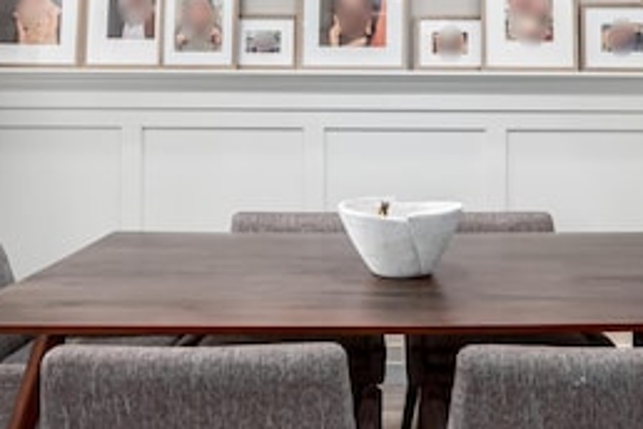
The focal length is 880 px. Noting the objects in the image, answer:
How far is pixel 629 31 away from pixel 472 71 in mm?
606

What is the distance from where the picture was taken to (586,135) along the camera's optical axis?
3.20 metres

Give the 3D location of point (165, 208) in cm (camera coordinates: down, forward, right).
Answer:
(-3, 338, -57)

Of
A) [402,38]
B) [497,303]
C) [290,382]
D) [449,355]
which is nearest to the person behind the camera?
[290,382]

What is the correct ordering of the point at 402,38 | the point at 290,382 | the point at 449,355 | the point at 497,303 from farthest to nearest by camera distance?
the point at 402,38, the point at 449,355, the point at 497,303, the point at 290,382

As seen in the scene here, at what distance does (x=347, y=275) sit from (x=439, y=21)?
5.08 ft

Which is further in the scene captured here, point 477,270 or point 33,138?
point 33,138

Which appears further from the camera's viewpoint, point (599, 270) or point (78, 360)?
point (599, 270)

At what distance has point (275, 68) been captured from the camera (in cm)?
326

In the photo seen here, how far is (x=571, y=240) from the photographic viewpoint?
2.34 metres

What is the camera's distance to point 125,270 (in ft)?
6.77

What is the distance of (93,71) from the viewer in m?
3.26

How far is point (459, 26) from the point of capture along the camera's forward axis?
320 centimetres

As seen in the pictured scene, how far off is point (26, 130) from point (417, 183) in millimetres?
1463

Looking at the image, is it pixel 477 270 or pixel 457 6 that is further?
pixel 457 6

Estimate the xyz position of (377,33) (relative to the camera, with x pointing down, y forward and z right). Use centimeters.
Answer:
(-67, 321, 21)

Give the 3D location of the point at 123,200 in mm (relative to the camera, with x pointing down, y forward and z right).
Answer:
(-62, 3381, -726)

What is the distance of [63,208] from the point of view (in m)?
3.42

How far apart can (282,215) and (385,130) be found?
716 mm

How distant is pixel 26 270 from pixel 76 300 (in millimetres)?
1818

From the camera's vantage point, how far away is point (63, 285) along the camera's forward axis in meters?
1.91

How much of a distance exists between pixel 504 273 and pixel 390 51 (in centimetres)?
145

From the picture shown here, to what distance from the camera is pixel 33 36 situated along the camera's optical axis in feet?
11.0
